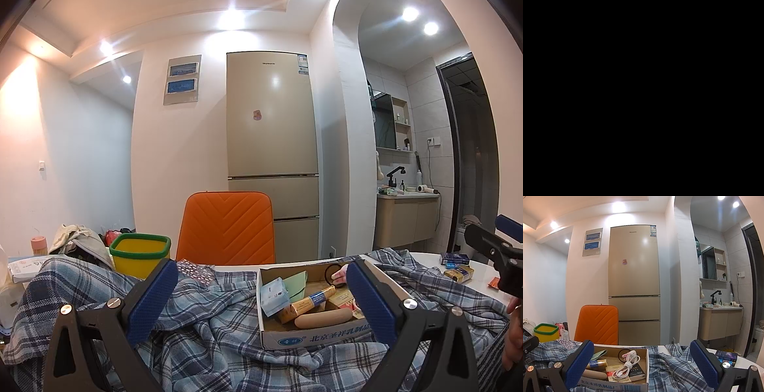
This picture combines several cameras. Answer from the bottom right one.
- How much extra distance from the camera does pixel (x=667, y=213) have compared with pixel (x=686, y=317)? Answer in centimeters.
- about 31.8 cm
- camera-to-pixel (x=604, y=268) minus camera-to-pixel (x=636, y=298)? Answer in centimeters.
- about 50.6 cm
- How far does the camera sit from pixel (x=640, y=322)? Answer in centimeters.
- about 111.5 cm
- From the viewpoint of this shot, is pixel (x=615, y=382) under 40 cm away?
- yes
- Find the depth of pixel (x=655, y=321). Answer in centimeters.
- about 112.3 cm
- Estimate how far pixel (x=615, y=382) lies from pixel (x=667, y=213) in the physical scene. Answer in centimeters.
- about 207.6 cm
